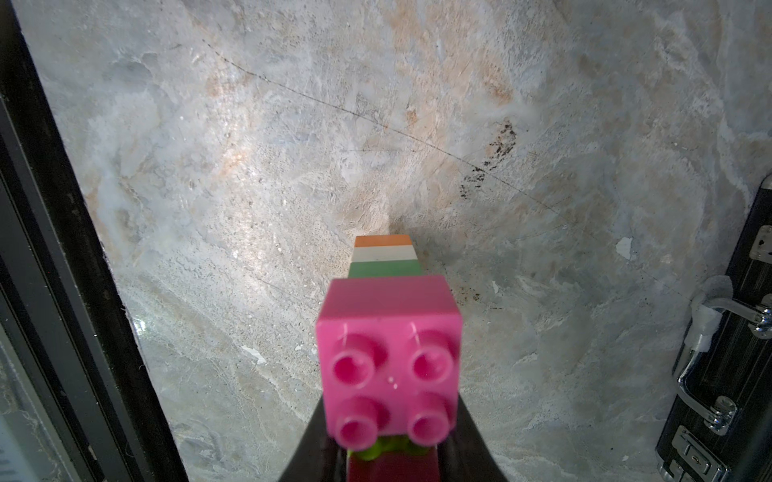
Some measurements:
you're the gripper. is the pink brick seen at (390, 354) less than 10 centimeters from your fingertips?
yes
